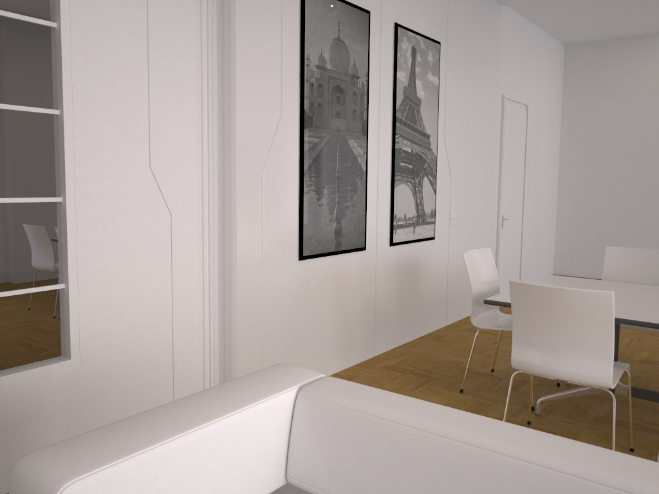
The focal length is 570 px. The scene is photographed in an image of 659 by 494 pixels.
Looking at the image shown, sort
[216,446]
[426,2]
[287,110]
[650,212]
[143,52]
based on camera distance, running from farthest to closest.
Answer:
[650,212] → [426,2] → [287,110] → [143,52] → [216,446]

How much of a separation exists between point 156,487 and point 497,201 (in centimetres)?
628

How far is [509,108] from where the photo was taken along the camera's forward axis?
6.95m

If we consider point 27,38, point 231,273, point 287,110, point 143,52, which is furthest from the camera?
point 287,110

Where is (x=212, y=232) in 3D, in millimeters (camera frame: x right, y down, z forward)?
(-684, -15, 3325)

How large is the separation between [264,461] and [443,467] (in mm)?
461

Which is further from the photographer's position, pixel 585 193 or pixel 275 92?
pixel 585 193

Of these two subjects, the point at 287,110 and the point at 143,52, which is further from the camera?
the point at 287,110

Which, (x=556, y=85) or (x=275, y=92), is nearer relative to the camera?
(x=275, y=92)

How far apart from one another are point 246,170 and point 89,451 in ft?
7.70

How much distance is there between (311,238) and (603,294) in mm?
1874

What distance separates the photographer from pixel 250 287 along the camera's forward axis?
3430mm

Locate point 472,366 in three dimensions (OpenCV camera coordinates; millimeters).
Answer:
(1099, 1008, 4378)

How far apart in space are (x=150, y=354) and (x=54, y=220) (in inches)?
35.0

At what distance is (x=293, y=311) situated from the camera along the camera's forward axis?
3758 mm

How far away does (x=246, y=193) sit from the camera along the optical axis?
3352mm

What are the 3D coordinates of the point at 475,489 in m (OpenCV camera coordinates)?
(0.30, 0.53, 1.19)

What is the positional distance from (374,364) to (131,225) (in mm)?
2253

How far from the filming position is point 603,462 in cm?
111

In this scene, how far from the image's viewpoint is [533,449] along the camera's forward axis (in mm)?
1163

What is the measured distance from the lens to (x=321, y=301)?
399 cm

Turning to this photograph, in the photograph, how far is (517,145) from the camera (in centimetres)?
724

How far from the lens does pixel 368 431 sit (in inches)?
53.6
